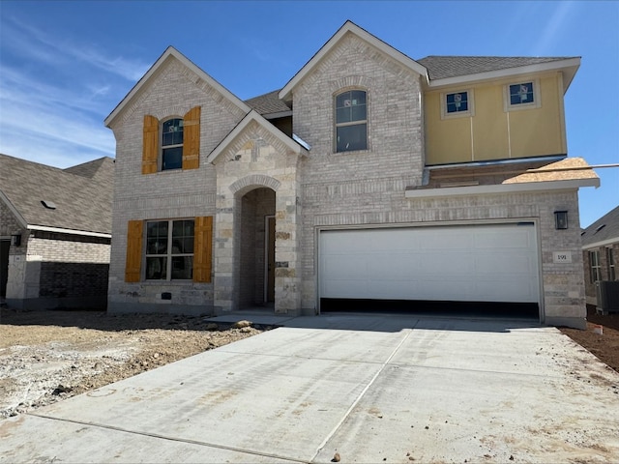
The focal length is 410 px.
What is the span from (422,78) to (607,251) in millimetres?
11768

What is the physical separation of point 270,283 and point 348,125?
18.6 ft

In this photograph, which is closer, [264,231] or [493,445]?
[493,445]

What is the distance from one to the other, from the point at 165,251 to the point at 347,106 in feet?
24.1

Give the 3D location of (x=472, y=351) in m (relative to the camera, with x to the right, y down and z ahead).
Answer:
(2.68, 1.96, 6.69)

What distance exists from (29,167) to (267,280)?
12.8m

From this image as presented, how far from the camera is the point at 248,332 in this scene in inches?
350

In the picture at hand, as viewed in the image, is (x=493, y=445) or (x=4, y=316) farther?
(x=4, y=316)

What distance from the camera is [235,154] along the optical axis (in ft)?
39.4

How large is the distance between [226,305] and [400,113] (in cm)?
728

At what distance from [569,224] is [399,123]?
4.82 m

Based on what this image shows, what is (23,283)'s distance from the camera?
14586 millimetres

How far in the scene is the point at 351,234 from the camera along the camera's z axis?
11461 mm

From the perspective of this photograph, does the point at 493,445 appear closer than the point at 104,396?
Yes

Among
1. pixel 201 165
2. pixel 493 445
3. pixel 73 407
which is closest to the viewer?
pixel 493 445

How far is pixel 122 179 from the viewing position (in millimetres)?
13891

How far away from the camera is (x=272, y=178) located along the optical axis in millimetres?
11578

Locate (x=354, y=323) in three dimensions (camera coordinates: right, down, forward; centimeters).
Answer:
(108, 220, 979)

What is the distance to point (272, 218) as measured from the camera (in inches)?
539

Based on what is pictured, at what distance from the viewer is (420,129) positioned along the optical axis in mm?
10945

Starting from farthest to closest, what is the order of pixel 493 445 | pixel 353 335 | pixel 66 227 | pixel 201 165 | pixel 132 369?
pixel 66 227 > pixel 201 165 > pixel 353 335 > pixel 132 369 > pixel 493 445

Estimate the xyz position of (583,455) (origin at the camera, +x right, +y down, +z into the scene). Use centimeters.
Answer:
(209, 171, 311)

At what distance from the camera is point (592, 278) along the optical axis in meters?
19.0
